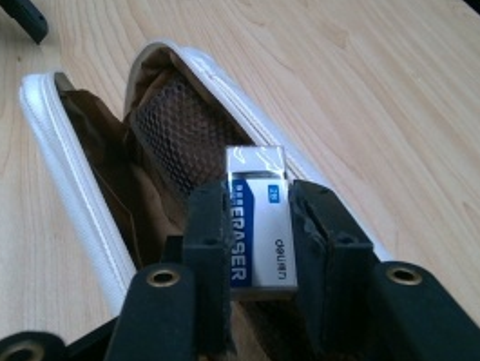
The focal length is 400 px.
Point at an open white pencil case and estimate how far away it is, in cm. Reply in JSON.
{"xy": [67, 162], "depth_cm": 12.8}
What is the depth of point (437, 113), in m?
0.322
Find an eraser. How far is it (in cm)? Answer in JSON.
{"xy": [259, 227], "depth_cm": 9.2}
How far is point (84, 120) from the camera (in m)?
0.201
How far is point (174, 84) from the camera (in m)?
0.193
